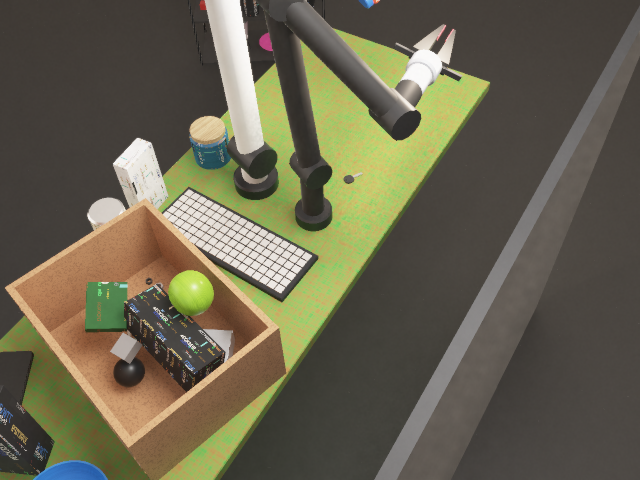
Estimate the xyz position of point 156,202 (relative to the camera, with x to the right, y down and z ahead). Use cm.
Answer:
(-36.3, -8.3, 153.0)

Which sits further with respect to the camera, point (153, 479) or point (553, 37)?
point (553, 37)

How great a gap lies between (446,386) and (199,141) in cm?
94.4

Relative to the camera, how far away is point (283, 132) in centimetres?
168.1

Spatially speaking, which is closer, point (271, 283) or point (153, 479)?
point (153, 479)

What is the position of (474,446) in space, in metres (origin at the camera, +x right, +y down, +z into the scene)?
(0.463, 0.619, 2.064)

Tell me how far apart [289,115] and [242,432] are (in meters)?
0.573

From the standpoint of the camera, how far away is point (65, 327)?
136.3 centimetres

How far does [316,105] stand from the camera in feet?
5.694

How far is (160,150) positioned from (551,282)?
1.627 meters

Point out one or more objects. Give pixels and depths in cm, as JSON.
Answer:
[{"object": "block", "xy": [126, 348], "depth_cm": 123.0}, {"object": "keyboard", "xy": [240, 244], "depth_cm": 145.6}]

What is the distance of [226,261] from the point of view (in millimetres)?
1430

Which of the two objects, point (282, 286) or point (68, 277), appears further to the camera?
point (282, 286)

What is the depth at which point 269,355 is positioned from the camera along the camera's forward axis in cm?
119.3

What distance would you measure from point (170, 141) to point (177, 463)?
1920 mm

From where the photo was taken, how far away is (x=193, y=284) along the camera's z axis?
3.890ft

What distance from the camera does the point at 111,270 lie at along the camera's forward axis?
1377 millimetres

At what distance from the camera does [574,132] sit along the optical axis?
40.32 inches
